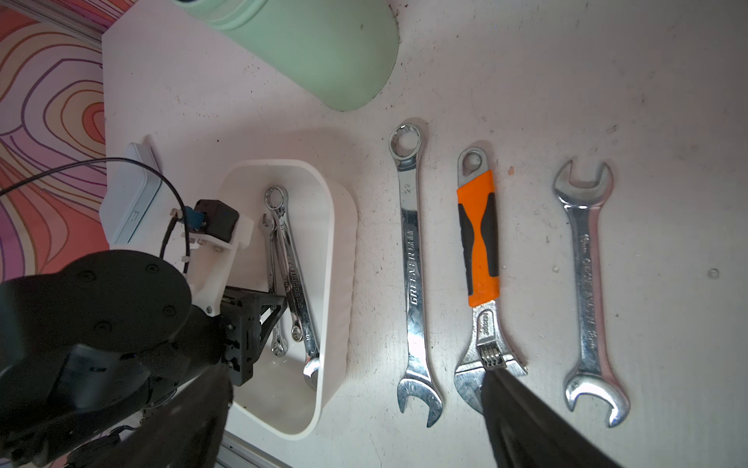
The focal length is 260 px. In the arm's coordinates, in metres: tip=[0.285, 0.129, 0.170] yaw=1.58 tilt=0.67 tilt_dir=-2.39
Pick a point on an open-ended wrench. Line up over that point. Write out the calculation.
Open-ended wrench: pixel (417, 385)
Where the gripper would land: (449, 296)
Offset right in the image ≈ -0.029 m
Offset up in the image ≈ -0.082 m
Image right, in the arm's axes = (cos(yaw), sin(yaw)) = (cos(1.58), sin(1.58)) = (-0.009, 1.000)
Image up, in the arm's axes = (-sin(yaw), cos(yaw)) = (-1.000, -0.009)
Move = offset right × image right + offset up × image up = -0.029 × (-0.009, 1.000) + (-0.082) × (-1.000, -0.009) = (0.082, -0.028) m
New position = tip + move = (0.285, 0.129) + (0.082, -0.028) = (0.367, 0.101) m
Length of the move = √(0.082² + (-0.028)²) = 0.087 m
Already lined up (within 0.02 m)? 0.087 ≥ 0.02, so no
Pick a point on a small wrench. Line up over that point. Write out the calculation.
Small wrench: pixel (279, 346)
Where the gripper would land: (449, 296)
Offset right in the image ≈ -0.213 m
Offset up in the image ≈ -0.084 m
Image right, in the arm's axes = (cos(yaw), sin(yaw)) = (cos(1.58), sin(1.58)) = (-0.009, 1.000)
Image up, in the arm's axes = (-sin(yaw), cos(yaw)) = (-1.000, -0.009)
Move = offset right × image right + offset up × image up = -0.213 × (-0.009, 1.000) + (-0.084) × (-1.000, -0.009) = (0.086, -0.212) m
New position = tip + move = (0.285, 0.129) + (0.086, -0.212) = (0.371, -0.083) m
Length of the move = √(0.086² + (-0.212)²) = 0.229 m
Already lined up (within 0.02 m)? 0.229 ≥ 0.02, so no
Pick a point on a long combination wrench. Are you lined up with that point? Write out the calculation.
Long combination wrench: pixel (289, 268)
Where the gripper would land: (449, 296)
Offset right in the image ≈ -0.190 m
Offset up in the image ≈ 0.012 m
Image right, in the arm's axes = (cos(yaw), sin(yaw)) = (cos(1.58), sin(1.58)) = (-0.009, 1.000)
Image up, in the arm's axes = (-sin(yaw), cos(yaw)) = (-1.000, -0.009)
Move = offset right × image right + offset up × image up = -0.190 × (-0.009, 1.000) + 0.012 × (-1.000, -0.009) = (-0.010, -0.190) m
New position = tip + move = (0.285, 0.129) + (-0.010, -0.190) = (0.275, -0.061) m
Length of the move = √((-0.010)² + (-0.190)²) = 0.190 m
Lined up (within 0.02 m)? 0.190 ≥ 0.02, so no
